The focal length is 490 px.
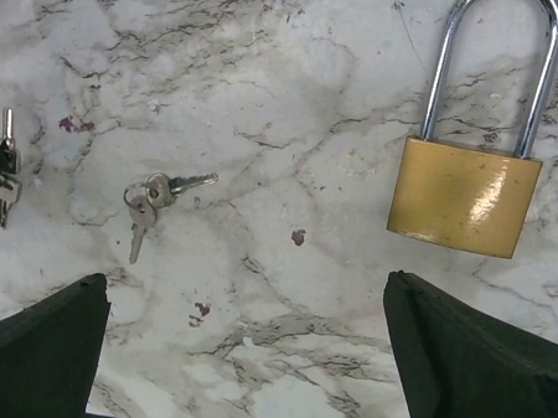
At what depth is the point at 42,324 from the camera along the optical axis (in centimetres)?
10.3

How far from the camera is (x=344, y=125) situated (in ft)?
0.776

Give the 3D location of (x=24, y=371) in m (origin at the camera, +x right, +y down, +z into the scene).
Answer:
(-0.051, 0.032, 0.094)

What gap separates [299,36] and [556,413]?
200 mm

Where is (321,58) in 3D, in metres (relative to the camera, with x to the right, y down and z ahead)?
(0.020, -0.071, 0.231)

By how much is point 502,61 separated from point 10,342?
0.683 feet

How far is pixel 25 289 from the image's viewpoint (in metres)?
0.333

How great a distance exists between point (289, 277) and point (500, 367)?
0.191m

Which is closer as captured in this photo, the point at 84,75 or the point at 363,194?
the point at 363,194

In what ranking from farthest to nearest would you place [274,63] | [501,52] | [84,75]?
1. [84,75]
2. [274,63]
3. [501,52]

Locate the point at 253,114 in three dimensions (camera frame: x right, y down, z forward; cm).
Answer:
(-1.3, -4.8, 24.8)

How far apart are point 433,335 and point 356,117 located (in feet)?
0.469

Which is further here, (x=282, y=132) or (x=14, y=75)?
(x=14, y=75)

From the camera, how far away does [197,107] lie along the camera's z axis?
0.842 ft

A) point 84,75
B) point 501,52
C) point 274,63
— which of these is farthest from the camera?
point 84,75

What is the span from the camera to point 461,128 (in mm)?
221

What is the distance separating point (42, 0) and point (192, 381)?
243 millimetres

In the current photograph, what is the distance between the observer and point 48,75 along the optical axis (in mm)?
278

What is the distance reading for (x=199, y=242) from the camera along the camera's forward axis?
280 mm

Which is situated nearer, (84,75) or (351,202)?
(351,202)

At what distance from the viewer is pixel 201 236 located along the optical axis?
278 millimetres

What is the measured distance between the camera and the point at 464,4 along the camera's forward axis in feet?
0.668

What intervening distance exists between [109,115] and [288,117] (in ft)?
0.344
